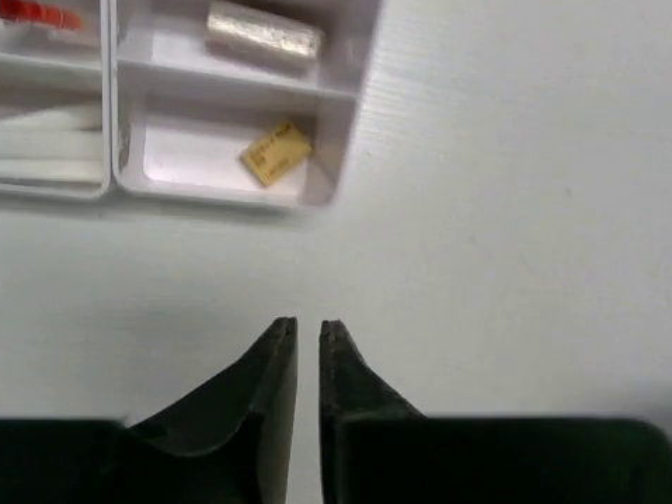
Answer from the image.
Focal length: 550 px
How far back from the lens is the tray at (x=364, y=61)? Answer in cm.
21.8 centimetres.
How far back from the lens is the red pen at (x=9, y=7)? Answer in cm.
22.0 centimetres.
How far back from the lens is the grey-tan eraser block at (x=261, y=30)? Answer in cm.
26.2 centimetres.
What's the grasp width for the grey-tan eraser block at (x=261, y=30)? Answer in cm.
1.9 centimetres.
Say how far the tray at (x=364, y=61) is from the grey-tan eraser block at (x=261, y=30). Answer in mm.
71 millimetres.
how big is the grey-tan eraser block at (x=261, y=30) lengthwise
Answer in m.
0.055 metres.
